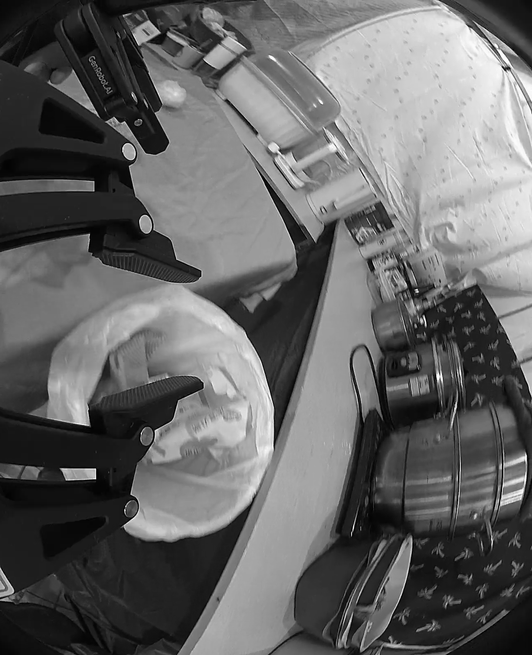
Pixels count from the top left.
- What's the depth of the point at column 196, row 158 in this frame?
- 38.4 centimetres
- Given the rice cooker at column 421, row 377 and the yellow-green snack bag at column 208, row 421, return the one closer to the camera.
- the yellow-green snack bag
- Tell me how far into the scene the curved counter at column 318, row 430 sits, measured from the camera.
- 37.4 centimetres
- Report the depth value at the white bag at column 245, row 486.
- 26.3 centimetres
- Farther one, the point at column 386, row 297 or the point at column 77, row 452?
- the point at column 386, row 297
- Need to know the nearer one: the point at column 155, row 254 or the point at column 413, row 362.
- the point at column 155, row 254
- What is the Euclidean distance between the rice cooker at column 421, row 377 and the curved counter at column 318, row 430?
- 39.9 centimetres
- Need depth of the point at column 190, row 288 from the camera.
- 32.1 centimetres
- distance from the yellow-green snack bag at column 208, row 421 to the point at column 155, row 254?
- 23.8 centimetres
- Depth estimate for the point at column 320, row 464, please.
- 35.7 centimetres
